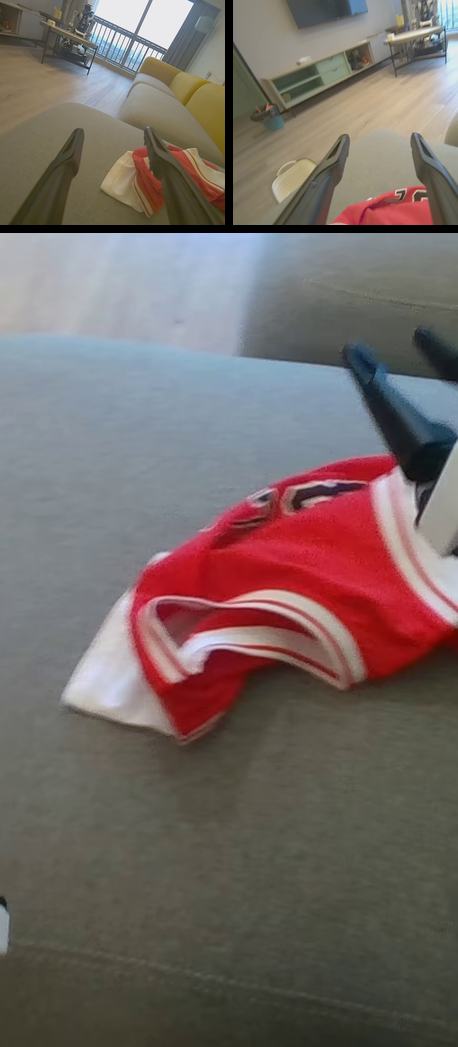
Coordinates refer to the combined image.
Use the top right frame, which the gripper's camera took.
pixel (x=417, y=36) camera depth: 5.1 feet.
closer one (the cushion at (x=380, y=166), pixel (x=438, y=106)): The cushion at (x=380, y=166).
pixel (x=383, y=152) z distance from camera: 1.5 feet.
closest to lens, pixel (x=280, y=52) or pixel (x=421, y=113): Pixel (x=421, y=113).
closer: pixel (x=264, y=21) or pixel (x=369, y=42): Pixel (x=264, y=21).
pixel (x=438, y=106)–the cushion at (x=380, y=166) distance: 3.0 feet.
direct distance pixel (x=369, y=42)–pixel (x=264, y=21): 4.0 feet.
